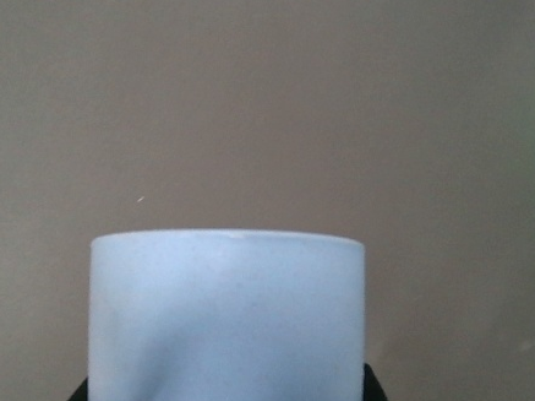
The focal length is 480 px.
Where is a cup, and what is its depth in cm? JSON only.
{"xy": [225, 334], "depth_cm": 10.1}
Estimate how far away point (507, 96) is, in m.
0.52
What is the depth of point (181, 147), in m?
0.51
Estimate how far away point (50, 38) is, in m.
0.47
